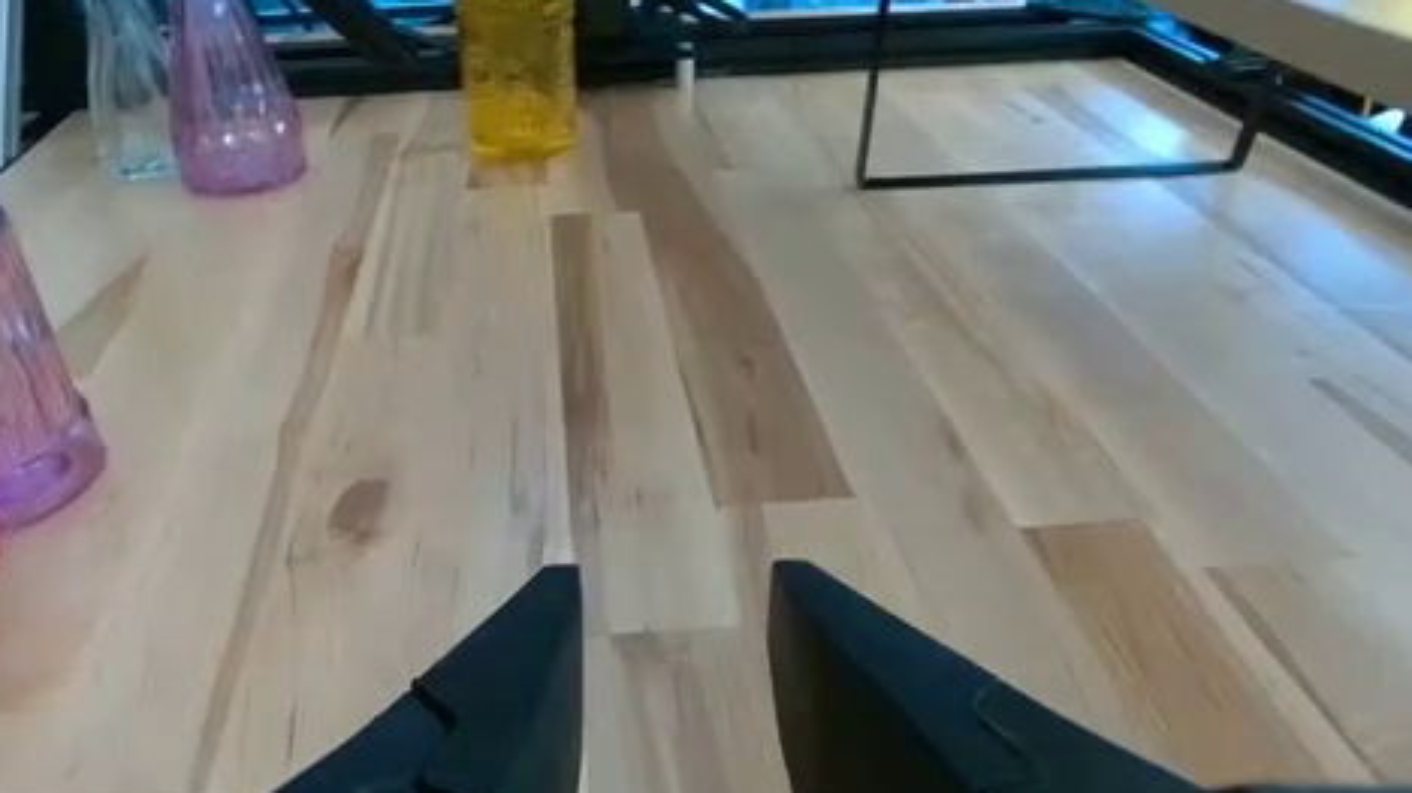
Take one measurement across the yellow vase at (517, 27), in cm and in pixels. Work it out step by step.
True size: about 5.9 cm
Endpoints: (460, 30), (572, 26)
Size in pixels = sqrt((572 - 460)^2 + (30 - 26)^2) = 112 px
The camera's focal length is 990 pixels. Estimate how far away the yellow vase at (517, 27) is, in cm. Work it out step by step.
Distance from the camera = focal length * true size / size in pixels = 990 * 5.9 / 112 = 52.2 cm
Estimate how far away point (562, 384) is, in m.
0.363
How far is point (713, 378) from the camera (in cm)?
36.4
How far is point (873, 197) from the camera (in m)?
0.497
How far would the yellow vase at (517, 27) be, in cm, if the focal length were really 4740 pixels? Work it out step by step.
Distance from the camera = focal length * true size / size in pixels = 4740 * 5.9 / 112 = 249.7 cm
